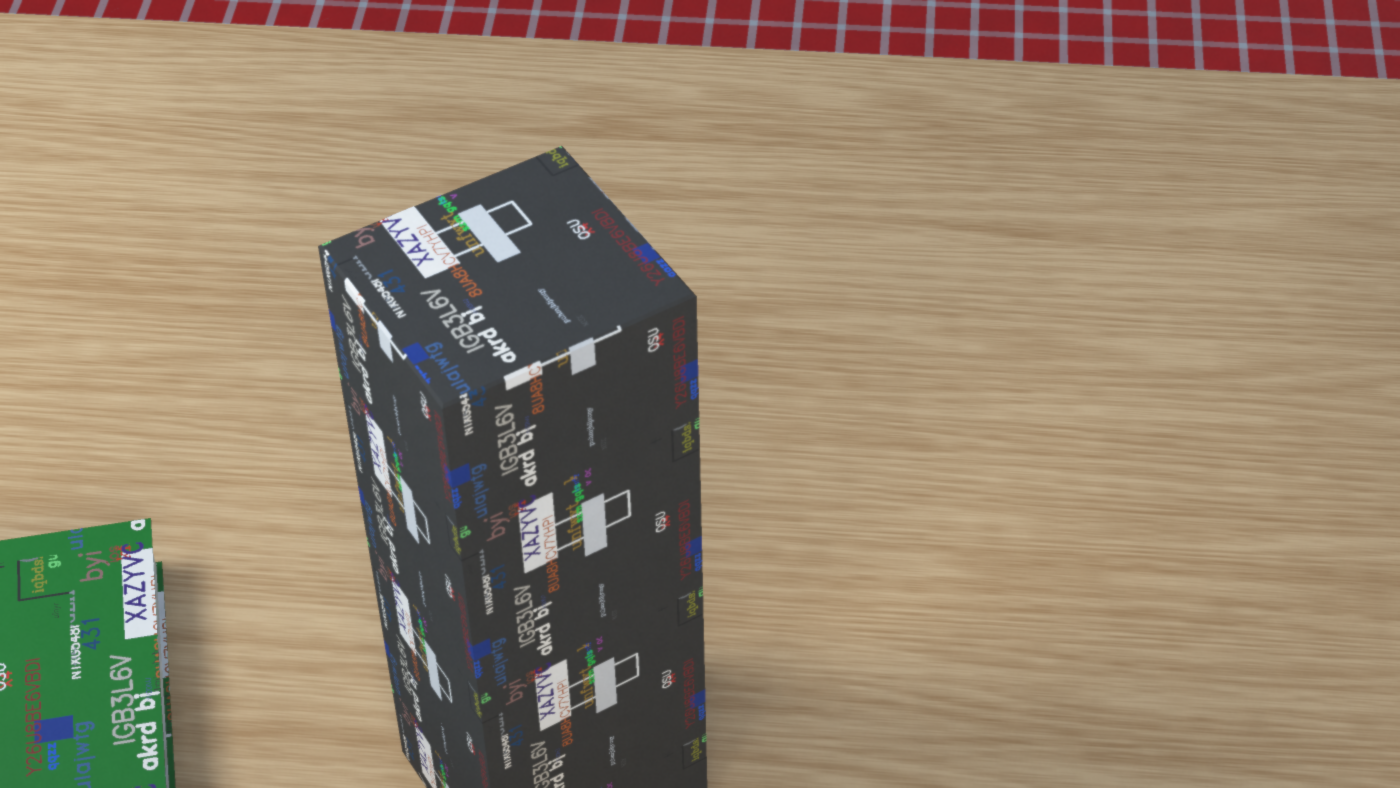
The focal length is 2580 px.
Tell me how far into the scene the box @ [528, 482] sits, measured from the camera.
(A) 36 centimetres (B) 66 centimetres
B
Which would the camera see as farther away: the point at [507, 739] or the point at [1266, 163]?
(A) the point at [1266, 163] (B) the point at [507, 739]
A
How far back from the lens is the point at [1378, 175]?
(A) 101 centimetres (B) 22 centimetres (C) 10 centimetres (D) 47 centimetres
A
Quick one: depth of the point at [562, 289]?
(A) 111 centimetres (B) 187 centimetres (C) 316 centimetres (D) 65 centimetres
D
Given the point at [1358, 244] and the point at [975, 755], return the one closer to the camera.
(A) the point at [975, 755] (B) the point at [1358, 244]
A
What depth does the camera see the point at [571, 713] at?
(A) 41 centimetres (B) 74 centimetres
B
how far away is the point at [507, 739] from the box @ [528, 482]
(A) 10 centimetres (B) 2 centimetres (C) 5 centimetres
A
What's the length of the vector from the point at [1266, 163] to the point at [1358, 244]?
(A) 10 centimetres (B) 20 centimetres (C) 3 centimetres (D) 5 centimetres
D
